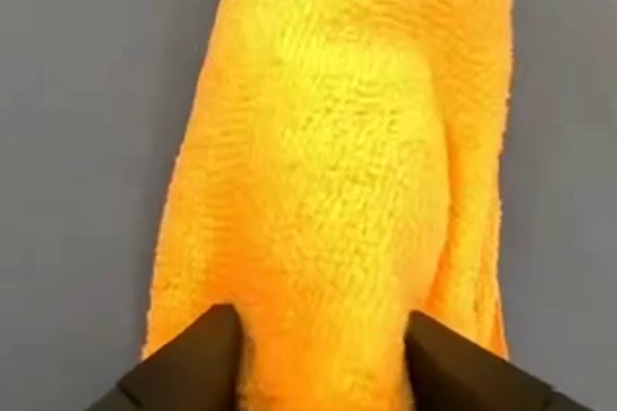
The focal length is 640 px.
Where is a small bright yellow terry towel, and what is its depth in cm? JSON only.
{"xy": [333, 219], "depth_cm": 9.5}
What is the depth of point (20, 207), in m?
0.12
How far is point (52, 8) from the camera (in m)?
0.14
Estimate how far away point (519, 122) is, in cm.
15.7
